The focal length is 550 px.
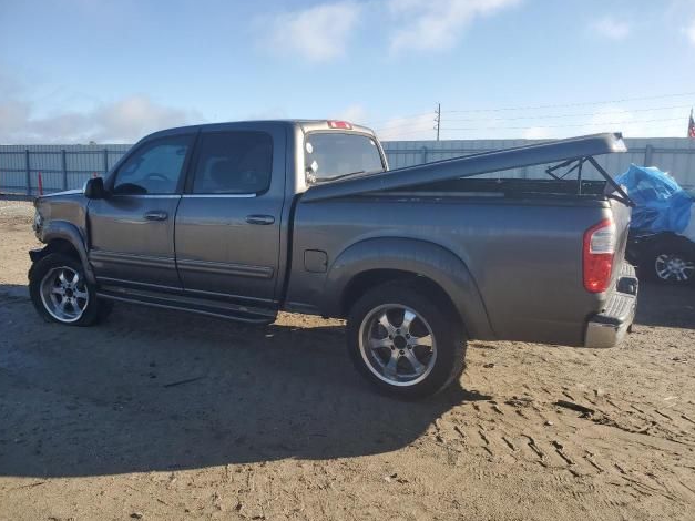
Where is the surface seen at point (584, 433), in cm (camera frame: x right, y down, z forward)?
(152, 111, 352)

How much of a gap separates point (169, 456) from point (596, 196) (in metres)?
3.01

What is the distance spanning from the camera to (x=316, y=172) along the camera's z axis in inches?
182

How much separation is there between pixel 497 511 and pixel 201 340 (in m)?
3.33

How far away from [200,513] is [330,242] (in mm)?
2018

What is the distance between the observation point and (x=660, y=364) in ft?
16.0

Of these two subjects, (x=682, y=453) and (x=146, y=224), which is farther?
(x=146, y=224)

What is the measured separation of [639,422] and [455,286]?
155 cm

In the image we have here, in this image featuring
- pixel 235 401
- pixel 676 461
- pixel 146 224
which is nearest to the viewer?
pixel 676 461

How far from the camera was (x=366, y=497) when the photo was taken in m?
2.83

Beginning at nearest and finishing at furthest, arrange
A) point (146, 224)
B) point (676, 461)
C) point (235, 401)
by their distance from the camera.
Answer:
point (676, 461), point (235, 401), point (146, 224)

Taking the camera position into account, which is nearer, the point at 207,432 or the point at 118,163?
the point at 207,432

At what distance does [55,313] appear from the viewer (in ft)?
18.6

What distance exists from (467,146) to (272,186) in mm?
14541

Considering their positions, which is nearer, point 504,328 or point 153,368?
point 504,328

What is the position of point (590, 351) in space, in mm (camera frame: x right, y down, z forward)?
(2285, 861, 5184)

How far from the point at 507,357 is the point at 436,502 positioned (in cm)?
240

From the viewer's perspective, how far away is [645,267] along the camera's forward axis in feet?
26.9

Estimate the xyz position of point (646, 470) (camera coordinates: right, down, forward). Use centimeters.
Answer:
(168, 118, 310)

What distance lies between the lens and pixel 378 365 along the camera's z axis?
401 centimetres

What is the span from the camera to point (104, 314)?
5.64 meters

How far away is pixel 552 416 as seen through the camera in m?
3.78

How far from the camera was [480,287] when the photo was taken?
353 centimetres
